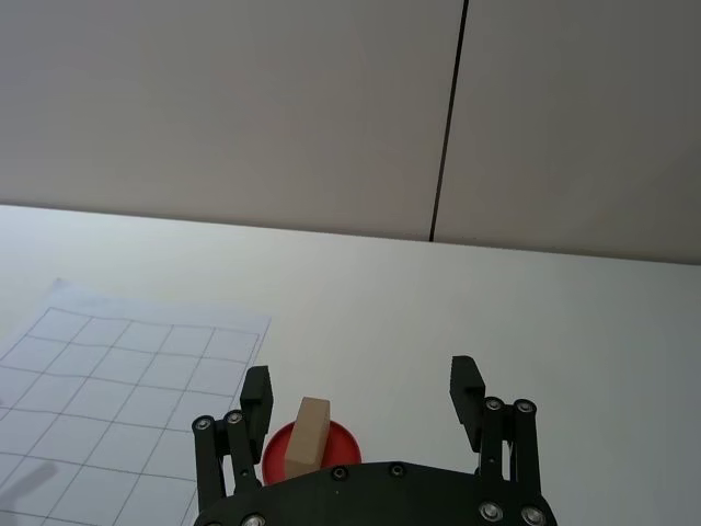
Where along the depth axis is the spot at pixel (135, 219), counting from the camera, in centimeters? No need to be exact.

About 52cm from the camera.

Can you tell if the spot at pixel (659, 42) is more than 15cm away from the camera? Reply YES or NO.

YES.

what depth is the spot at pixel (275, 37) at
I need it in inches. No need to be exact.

About 16in.

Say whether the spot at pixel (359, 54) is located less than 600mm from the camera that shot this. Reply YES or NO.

YES.

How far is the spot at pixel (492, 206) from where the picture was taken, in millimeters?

It's roughly 482mm from the lens.

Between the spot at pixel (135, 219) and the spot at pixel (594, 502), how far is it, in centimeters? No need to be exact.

Just about 53cm.

